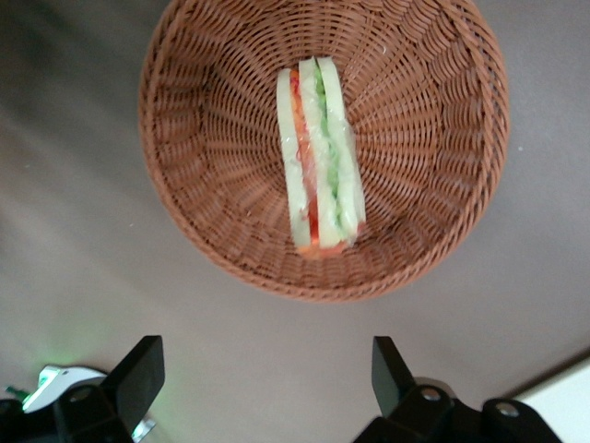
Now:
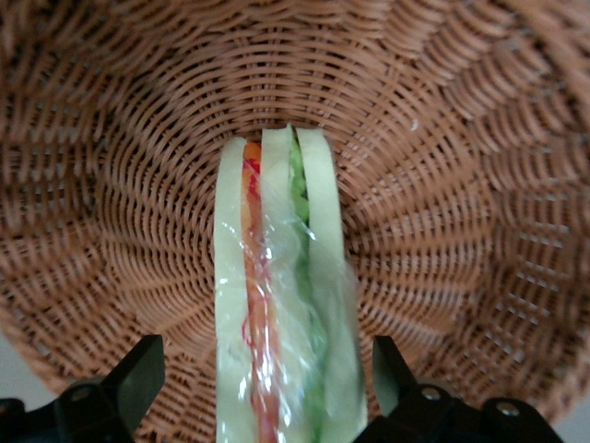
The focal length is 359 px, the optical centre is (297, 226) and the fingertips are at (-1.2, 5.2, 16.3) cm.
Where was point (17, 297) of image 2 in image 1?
[168, 178]
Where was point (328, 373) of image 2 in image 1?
[338, 166]
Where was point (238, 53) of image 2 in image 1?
[282, 21]
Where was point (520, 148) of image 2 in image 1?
[441, 53]
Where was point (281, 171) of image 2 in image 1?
[310, 81]
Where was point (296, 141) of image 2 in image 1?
[317, 65]
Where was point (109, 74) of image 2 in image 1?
[212, 43]
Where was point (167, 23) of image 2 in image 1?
[243, 10]
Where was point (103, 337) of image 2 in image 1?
[211, 209]
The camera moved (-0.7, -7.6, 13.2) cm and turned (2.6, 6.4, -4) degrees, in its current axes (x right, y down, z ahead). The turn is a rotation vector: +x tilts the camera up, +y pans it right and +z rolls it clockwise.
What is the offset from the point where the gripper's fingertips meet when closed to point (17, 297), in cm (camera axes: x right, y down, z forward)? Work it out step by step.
In image 1: (168, 178)
Lens distortion: small
With the camera's turn undone = (168, 178) rotated by (-2.6, -6.4, 4) degrees = (125, 182)
Shift in y = 182 - 297 = -115 px
Pixels from centre = 182 - 226 = -44 px
Depth = (focal length × move down - pixels from centre × move ahead) / shift = (359 × (-7.6) - (-44) × 13.2) / (-115) = (-2728.4 - (-580.8)) / (-115) = -2147.6 / (-115) = 18.7 cm
Right of the camera ≈ -14.8 cm
Down from the camera ≈ 3.7 cm
Offset = (right, down, depth) - fingertips = (-14.8, 3.7, 18.7) - (-1.2, 5.2, 16.3) = (-13.6, -1.5, 2.4) cm
Is that point where the fingertips would close? no
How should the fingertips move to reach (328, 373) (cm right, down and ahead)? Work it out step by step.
In image 1: (338, 166)
Lens distortion: small
With the camera's turn undone = (338, 166) rotated by (-2.6, -6.4, 4) degrees = (301, 185)
Shift in y = 185 - 373 = -188 px
Pixels from centre = 185 - 226 = -41 px
Depth = (focal length × move down - pixels from centre × move ahead) / shift = (359 × (-7.6) - (-41) × 13.2) / (-188) = (-2728.4 - (-541.2)) / (-188) = -2187.2 / (-188) = 11.6 cm
Right of the camera = (x - centre x) × depth / focal length = (328 - 297) × 11.6 / 359 = 1.0 cm
Down from the camera = (y - centre y) × depth / focal length = (373 - 226) × 11.6 / 359 = 4.7 cm
Offset = (right, down, depth) - fingertips = (1.0, 4.7, 11.6) - (-1.2, 5.2, 16.3) = (2.2, -0.5, -4.7) cm
Is that point where the fingertips would close? maybe
